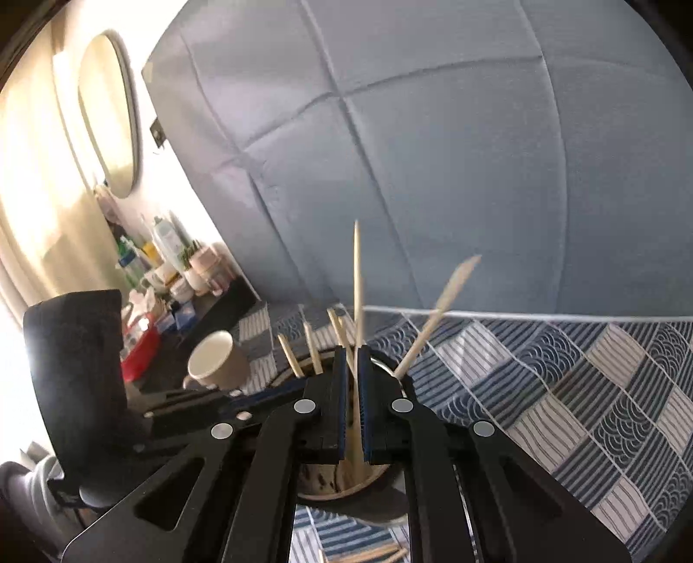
1. Next: depth of pixel (393,130) minus depth of pixel (240,428). No need to be exact.
0.16 metres
2. How far is pixel (188,348) from where the picture was taken? No need to be exact.
0.47 metres
3. Tell me the distance between pixel (329,258) and pixel (240,428). No need to be exact.
0.35 metres
